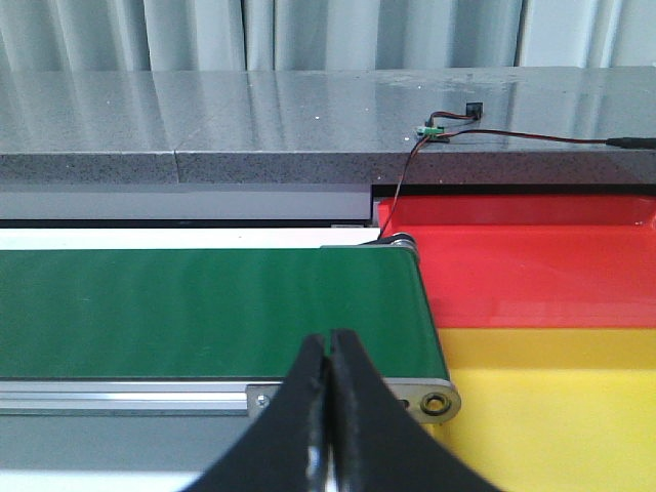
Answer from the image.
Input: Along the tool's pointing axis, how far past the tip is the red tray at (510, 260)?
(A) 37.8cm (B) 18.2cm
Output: (A)
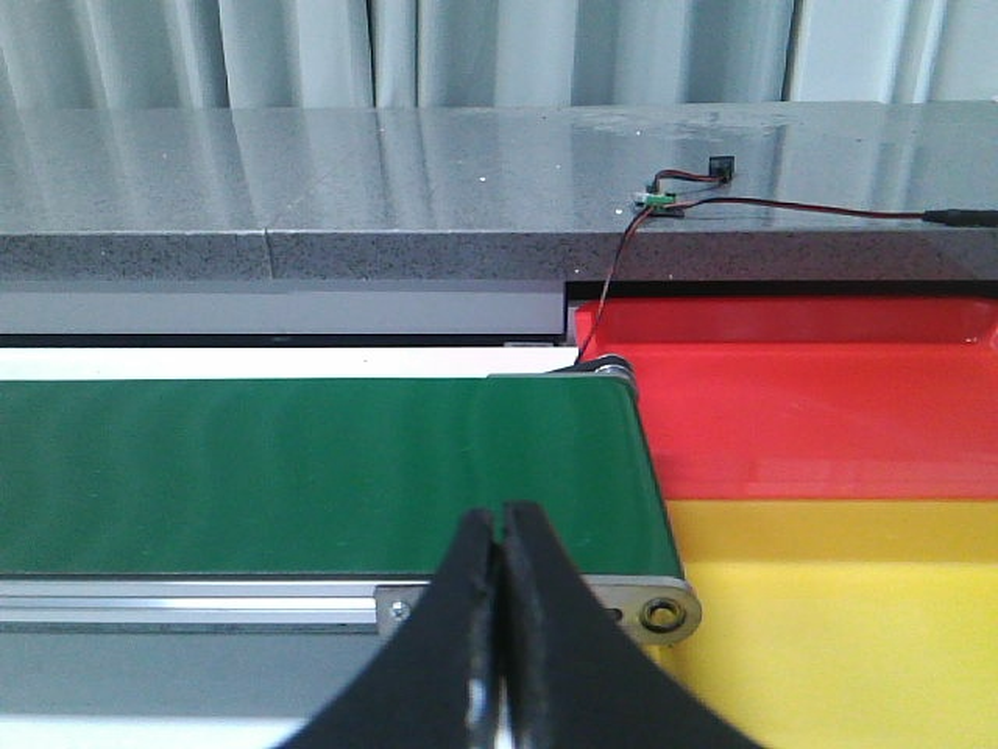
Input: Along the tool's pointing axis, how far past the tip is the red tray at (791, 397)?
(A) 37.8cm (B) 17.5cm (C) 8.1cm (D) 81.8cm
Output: (A)
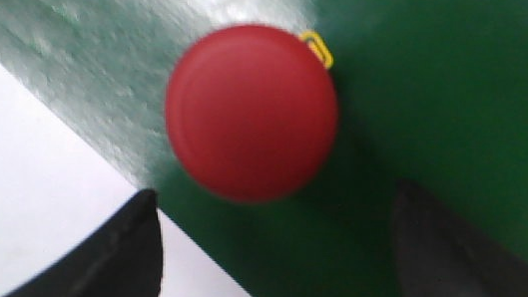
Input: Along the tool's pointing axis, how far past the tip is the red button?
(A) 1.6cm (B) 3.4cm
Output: (A)
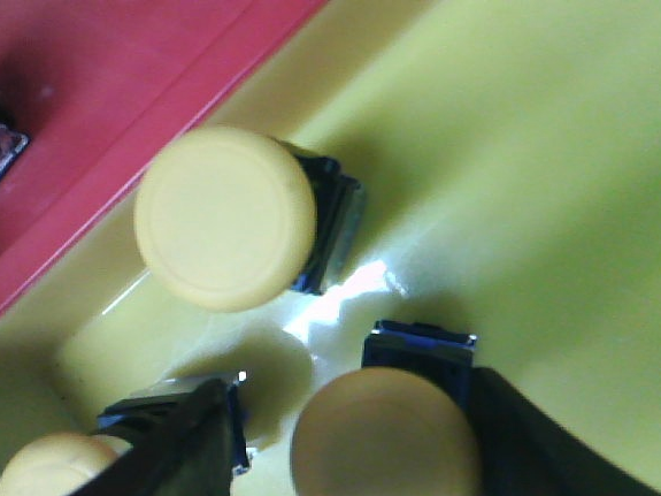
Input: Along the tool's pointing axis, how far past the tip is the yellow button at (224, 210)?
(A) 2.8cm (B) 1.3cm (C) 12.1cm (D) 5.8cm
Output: (B)
